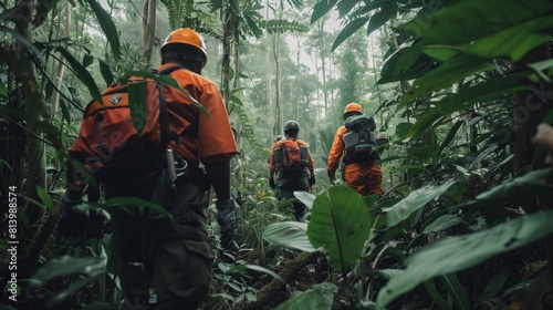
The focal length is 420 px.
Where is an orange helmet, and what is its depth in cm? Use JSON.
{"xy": [187, 40], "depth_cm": 202.9}
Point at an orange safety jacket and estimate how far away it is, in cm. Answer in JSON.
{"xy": [189, 123], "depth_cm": 178.3}
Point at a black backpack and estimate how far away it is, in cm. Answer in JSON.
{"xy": [360, 138], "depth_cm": 395.8}
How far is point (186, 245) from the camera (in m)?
1.655
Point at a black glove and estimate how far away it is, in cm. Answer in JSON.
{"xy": [227, 221], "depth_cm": 187.3}
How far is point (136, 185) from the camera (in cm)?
166.7
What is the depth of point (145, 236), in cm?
165.8
